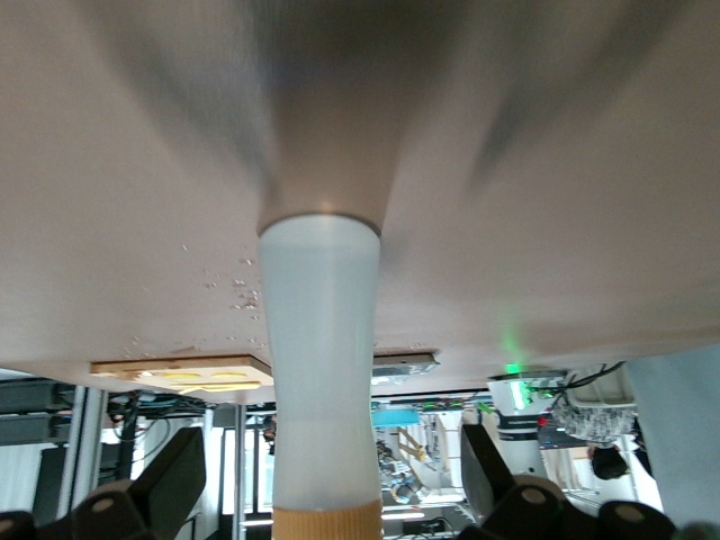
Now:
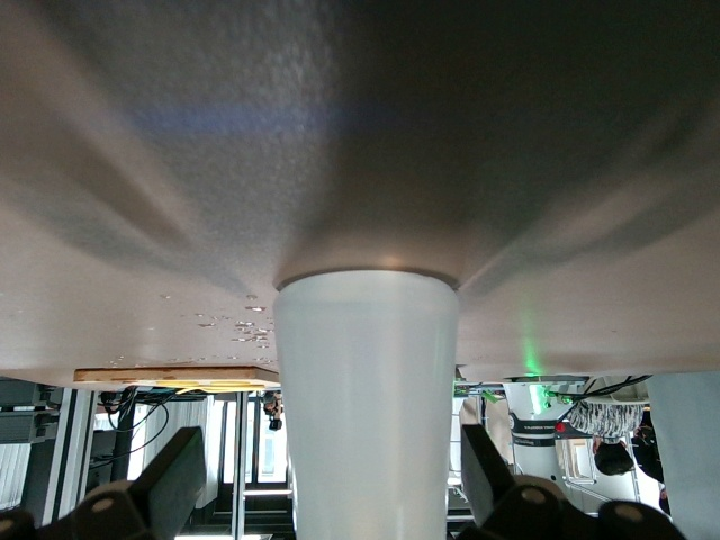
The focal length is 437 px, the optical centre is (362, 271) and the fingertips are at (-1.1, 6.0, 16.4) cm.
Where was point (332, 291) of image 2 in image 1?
[294, 236]
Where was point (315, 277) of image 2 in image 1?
[283, 223]
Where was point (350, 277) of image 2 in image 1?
[306, 222]
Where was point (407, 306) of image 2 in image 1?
[344, 249]
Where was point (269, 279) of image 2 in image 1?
[252, 226]
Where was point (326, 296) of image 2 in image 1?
[290, 240]
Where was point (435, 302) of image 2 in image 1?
[364, 245]
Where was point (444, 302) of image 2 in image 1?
[370, 244]
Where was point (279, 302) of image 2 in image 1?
[260, 249]
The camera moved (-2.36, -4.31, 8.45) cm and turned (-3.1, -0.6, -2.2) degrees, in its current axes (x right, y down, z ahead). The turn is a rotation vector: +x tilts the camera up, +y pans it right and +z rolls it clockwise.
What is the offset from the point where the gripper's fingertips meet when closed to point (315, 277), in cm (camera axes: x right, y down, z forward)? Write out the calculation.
Same point in image 1: (283, 223)
Lens distortion: small
Without the rotation = (283, 223) rotated by (3.1, 0.6, 2.2) degrees = (289, 196)
Shift in y = 196 - 277 = -81 px
Pixels from centre = 196 - 271 = -75 px
Depth = (focal length × move down - pixels from centre × move ahead) / shift = (437 × (-4.31) - (-75) × 8.45) / (-81) = (-1883.47 - (-633.75)) / (-81) = -1249.72 / (-81) = 15.4 cm
Right of the camera = (x - centre x) × depth / focal length = (315 - 362) × 15.4 / 437 = -1.7 cm
Down from the camera = (y - centre y) × depth / focal length = (277 - 271) × 15.4 / 437 = 0.2 cm
From the fingertips = (right, down, depth) - fingertips = (-1.7, 0.2, 15.4) - (-1.1, 6.0, 16.4) = (-0.6, -5.8, -1.0) cm
If I closed now, would that point be between the fingertips? no
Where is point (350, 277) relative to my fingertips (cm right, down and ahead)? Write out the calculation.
Same point in image 1: (306, 222)
Lens distortion: small
Without the rotation = (306, 222) rotated by (3.1, 0.6, 2.2) degrees = (313, 196)
Shift in y = 196 - 277 = -81 px
Pixels from centre = 196 - 271 = -75 px
Depth = (focal length × move down - pixels from centre × move ahead) / shift = (437 × (-4.31) - (-75) × 8.45) / (-81) = (-1883.47 - (-633.75)) / (-81) = -1249.72 / (-81) = 15.4 cm
Right of the camera = (x - centre x) × depth / focal length = (350 - 362) × 15.4 / 437 = -0.4 cm
Down from the camera = (y - centre y) × depth / focal length = (277 - 271) × 15.4 / 437 = 0.2 cm
From the fingertips = (right, down, depth) - fingertips = (-0.4, 0.2, 15.4) - (-1.1, 6.0, 16.4) = (0.7, -5.8, -1.0) cm
If I closed now, would that point be between the fingertips? no
